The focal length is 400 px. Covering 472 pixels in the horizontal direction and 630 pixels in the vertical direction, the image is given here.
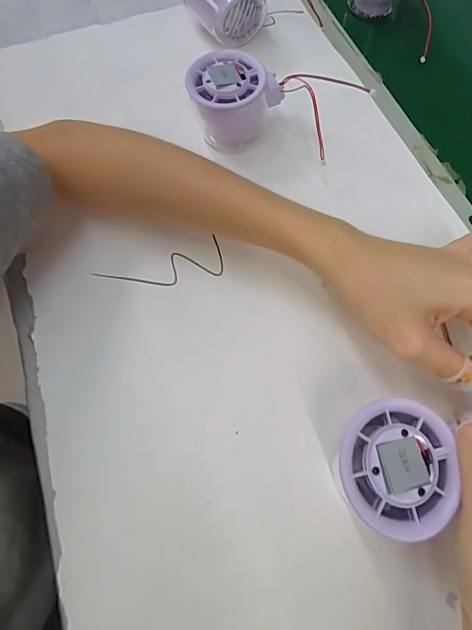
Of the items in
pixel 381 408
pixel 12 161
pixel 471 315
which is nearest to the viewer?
pixel 471 315

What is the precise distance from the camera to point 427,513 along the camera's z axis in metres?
0.20

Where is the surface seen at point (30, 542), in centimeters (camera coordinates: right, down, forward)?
(-10.8, 11.9, 27.6)

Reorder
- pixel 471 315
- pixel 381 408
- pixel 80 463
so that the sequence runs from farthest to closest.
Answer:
pixel 80 463 → pixel 381 408 → pixel 471 315

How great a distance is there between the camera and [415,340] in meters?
0.19

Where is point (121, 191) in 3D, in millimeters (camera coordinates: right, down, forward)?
(-70, -81, 257)

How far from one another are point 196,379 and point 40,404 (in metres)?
0.09

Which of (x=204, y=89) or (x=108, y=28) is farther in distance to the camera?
(x=108, y=28)

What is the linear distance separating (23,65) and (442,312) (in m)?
0.41

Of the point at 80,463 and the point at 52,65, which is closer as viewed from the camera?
the point at 80,463

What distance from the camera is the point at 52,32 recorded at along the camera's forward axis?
365 millimetres

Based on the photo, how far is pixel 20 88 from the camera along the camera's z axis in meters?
0.36

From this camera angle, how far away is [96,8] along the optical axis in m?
0.37

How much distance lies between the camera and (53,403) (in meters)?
0.27

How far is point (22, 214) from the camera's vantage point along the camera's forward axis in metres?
0.24

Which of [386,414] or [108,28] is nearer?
[386,414]

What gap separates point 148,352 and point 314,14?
33.3 cm

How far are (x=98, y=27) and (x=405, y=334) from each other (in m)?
0.39

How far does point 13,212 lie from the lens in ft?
0.79

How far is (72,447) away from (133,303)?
8.7 centimetres

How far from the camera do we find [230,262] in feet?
0.94

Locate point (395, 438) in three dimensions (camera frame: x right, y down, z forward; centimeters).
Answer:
(8.0, 5.8, 19.9)

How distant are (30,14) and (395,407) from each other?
46.7cm
